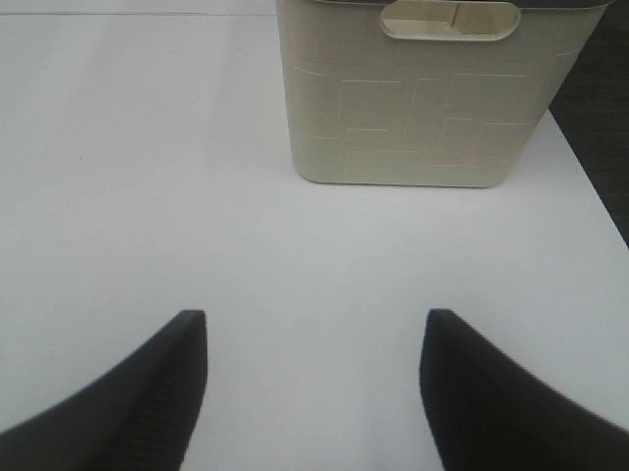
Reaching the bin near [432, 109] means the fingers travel 4 inches right, 0 inches up and 12 inches forward.
